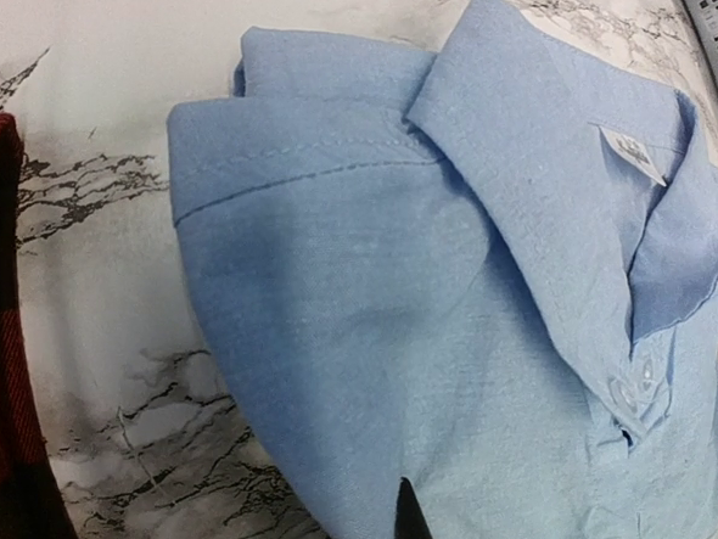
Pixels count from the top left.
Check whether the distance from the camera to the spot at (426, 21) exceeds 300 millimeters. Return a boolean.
false
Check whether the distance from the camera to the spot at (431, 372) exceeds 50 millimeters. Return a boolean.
true
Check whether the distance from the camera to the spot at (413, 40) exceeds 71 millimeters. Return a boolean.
true
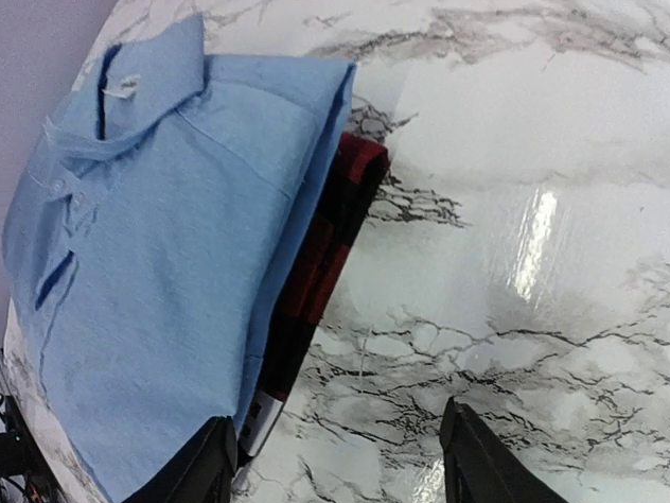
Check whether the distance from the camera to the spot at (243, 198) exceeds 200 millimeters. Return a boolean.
false
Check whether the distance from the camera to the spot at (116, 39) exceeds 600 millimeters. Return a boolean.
false
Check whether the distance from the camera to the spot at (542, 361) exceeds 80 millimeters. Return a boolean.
true
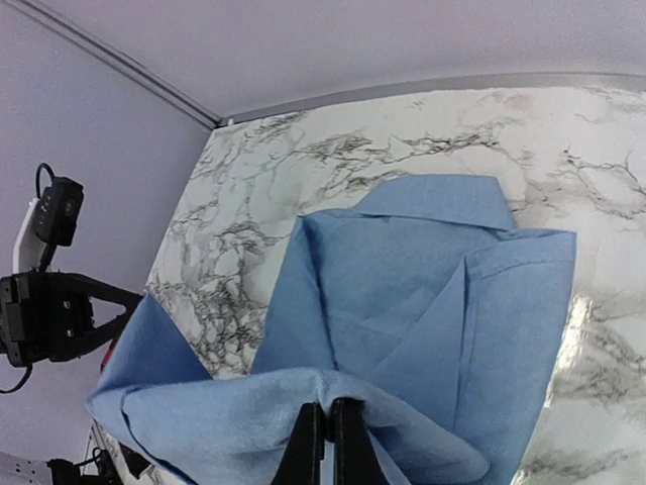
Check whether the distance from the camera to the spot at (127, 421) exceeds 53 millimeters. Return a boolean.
true
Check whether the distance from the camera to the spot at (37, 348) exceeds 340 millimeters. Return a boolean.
false
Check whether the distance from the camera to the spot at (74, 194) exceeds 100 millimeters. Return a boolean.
true
